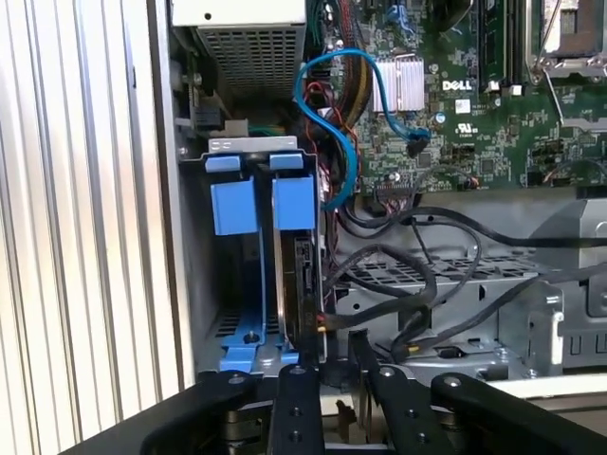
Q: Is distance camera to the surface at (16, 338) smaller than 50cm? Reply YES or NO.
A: YES
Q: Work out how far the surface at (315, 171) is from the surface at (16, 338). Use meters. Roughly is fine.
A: 0.33m
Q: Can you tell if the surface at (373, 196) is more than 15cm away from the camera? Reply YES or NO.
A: YES
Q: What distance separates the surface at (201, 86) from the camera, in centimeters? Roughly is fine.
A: 21cm
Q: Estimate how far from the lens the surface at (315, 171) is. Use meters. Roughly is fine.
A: 0.19m
